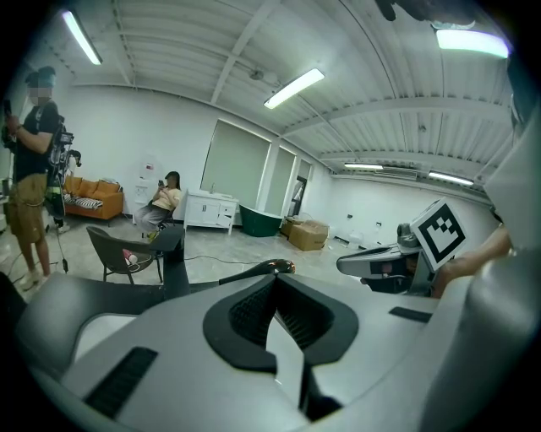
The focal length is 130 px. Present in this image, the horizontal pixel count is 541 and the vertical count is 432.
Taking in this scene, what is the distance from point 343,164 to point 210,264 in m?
5.137

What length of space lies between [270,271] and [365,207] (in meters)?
4.964

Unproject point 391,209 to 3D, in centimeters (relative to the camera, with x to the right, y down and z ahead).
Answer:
(387.4, -14.2, 328.0)

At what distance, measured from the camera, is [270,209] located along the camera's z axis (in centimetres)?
383.3

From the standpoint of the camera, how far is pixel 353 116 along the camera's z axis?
5.281ft

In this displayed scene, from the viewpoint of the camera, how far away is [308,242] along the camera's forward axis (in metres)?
2.770

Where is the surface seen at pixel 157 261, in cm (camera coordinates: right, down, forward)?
(-107.6, 44.9, 90.8)

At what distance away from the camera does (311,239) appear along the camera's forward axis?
2.814m

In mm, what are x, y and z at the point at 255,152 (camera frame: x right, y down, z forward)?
(-460, -1643, 3171)

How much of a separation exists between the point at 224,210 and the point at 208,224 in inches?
16.99

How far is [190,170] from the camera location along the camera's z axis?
2390 mm

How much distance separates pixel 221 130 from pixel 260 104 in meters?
1.083

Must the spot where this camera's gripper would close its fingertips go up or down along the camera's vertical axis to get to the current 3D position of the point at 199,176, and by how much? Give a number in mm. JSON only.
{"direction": "up", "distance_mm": 884}

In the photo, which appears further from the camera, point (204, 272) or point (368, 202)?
point (368, 202)

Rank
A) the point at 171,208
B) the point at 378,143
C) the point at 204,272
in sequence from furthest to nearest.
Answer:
the point at 378,143
the point at 171,208
the point at 204,272

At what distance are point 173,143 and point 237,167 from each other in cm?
153.1

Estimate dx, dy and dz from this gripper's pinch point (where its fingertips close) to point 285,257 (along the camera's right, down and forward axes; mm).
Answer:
(215, 751, 2148)

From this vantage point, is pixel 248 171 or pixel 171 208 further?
pixel 248 171

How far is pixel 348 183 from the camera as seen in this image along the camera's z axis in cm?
453.5

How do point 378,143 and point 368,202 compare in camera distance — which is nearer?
point 378,143

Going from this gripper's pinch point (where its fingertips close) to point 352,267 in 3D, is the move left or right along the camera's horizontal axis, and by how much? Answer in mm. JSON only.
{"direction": "right", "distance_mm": 115}

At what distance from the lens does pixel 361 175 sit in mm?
4074

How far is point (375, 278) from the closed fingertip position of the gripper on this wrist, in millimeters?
146

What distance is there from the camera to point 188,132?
2.146m

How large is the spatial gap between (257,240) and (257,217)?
0.514 metres

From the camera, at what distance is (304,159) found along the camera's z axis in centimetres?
413.0

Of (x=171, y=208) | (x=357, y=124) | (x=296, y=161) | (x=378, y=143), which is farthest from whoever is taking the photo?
(x=296, y=161)
